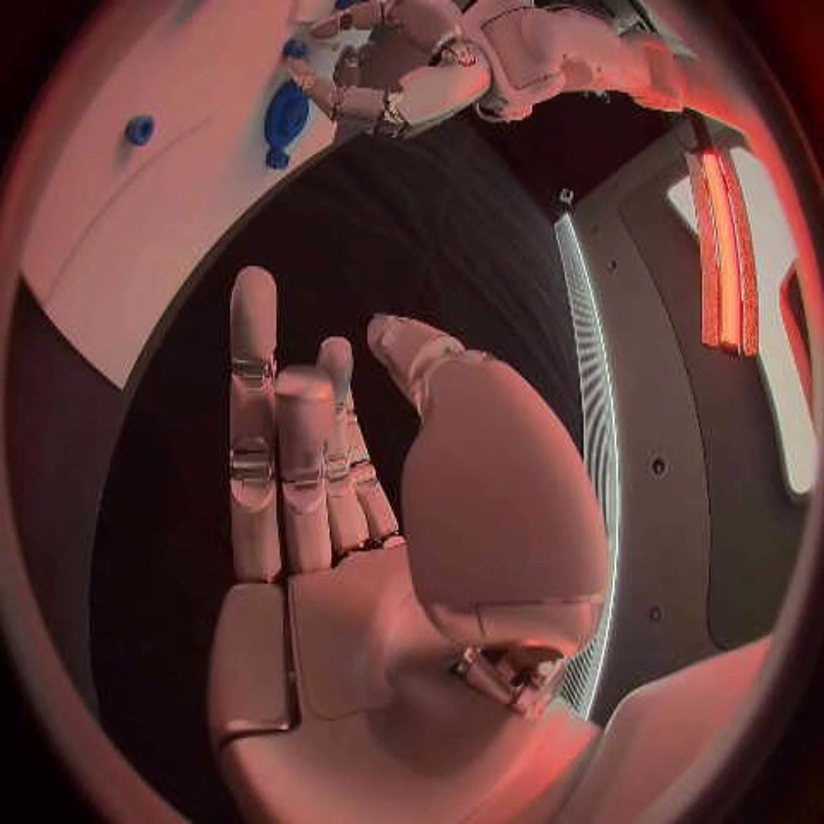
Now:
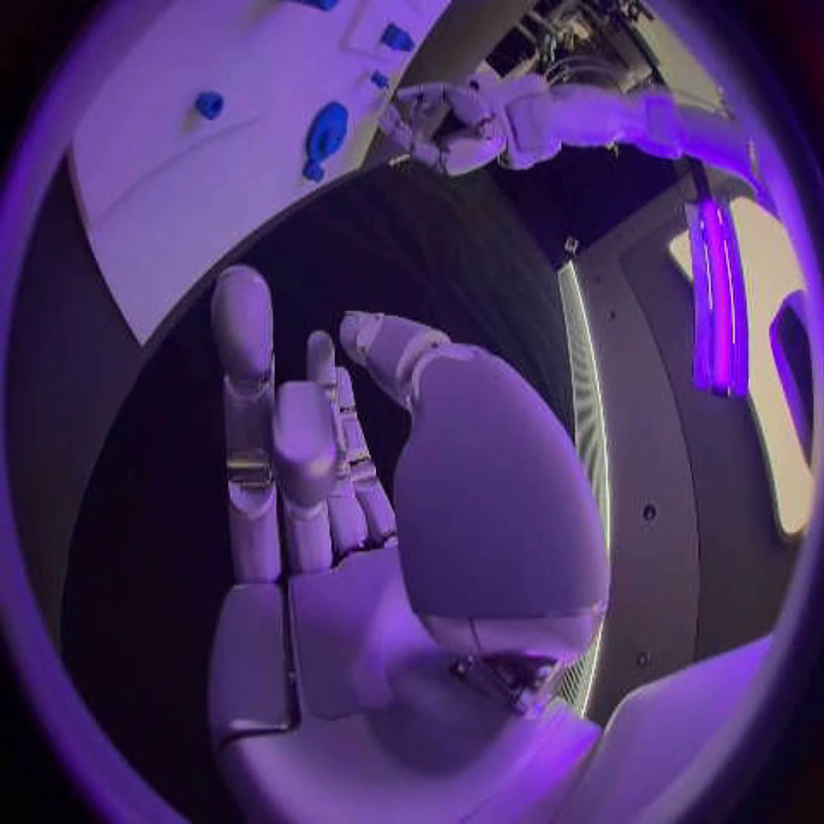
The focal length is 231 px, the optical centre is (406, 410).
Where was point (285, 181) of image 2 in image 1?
[248, 175]
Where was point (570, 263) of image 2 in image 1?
[566, 215]
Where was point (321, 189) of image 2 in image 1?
[291, 174]
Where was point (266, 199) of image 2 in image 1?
[230, 200]
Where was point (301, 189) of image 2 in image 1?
[267, 180]
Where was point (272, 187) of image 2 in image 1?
[234, 187]
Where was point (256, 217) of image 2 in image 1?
[222, 221]
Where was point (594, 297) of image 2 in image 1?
[593, 248]
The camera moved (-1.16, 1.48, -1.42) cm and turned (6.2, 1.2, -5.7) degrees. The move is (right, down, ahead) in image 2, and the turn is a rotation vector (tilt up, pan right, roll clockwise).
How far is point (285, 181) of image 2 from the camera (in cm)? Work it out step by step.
Same point in image 1: (248, 175)
Lens distortion: too large to triangulate
Depth by eye: about 18.5 cm
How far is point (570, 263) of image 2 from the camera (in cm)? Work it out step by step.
Same point in image 1: (566, 215)
Lens distortion: too large to triangulate
Depth by eye: about 238.1 cm
